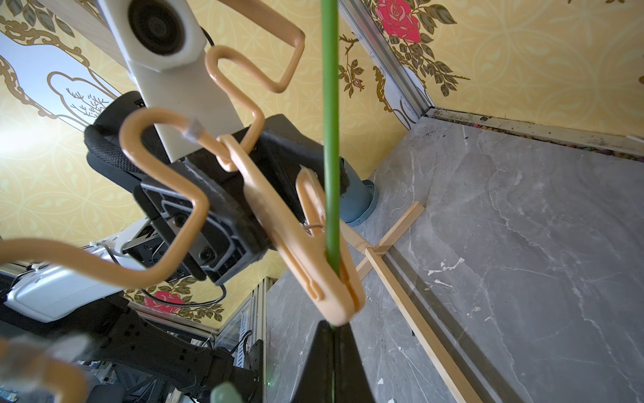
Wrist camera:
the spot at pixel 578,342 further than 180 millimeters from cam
yes
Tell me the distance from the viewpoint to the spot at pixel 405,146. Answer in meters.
Close to 0.625 meters.
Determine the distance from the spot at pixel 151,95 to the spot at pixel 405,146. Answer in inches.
About 23.4 inches, straight-line.
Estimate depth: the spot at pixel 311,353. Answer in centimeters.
The spot at pixel 311,353 sits about 7.7 centimeters away.
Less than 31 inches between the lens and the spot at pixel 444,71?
yes
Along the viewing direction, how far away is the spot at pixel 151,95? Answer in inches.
Roughly 4.9 inches from the viewpoint.
